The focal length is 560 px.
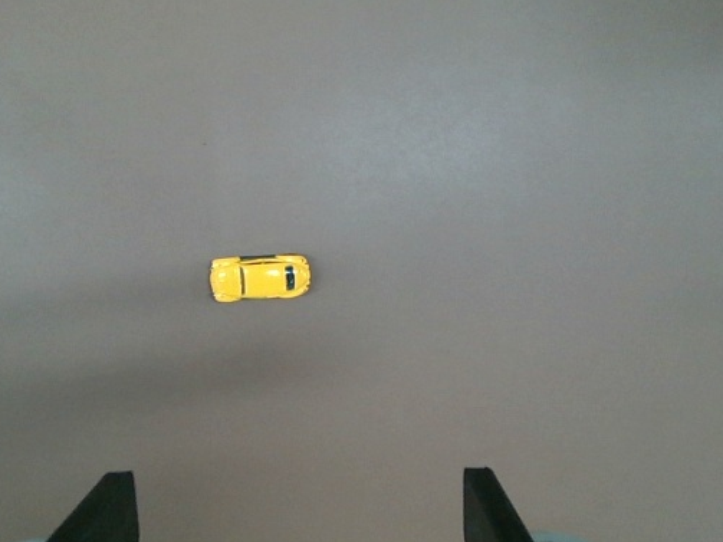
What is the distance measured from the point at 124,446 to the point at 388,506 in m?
0.310

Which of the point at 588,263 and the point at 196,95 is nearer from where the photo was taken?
the point at 196,95

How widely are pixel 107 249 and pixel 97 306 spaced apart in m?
0.065

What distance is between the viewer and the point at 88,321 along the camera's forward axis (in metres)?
0.596

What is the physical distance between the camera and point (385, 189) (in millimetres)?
599

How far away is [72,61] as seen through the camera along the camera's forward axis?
0.564 m

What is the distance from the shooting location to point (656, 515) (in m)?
0.661

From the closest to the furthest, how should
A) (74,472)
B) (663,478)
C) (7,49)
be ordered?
(7,49) < (74,472) < (663,478)

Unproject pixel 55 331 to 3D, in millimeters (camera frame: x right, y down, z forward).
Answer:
(-337, 66, 595)

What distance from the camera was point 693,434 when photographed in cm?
65.2

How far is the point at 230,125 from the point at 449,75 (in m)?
0.236

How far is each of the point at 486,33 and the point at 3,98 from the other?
51.0 cm

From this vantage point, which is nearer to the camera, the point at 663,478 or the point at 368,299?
the point at 368,299

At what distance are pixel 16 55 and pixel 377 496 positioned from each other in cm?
61.8

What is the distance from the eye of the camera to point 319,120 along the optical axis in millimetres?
586

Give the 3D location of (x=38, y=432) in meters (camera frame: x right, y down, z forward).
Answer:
(-0.364, 0.181, 0.606)

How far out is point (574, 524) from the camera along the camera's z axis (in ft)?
2.153

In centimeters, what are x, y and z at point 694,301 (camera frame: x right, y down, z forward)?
(37.2, 3.4, 63.3)

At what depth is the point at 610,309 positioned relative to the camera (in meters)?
0.629

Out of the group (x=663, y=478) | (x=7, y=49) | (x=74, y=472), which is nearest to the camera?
(x=7, y=49)

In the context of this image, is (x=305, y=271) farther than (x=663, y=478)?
No

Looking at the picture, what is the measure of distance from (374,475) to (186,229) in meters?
0.348

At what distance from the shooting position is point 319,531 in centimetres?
63.9
